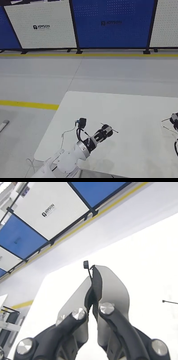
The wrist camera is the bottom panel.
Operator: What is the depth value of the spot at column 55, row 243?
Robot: Roughly 305 centimetres.
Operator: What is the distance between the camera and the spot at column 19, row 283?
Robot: Roughly 330 centimetres.
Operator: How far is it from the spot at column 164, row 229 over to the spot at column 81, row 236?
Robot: Roughly 199 centimetres.
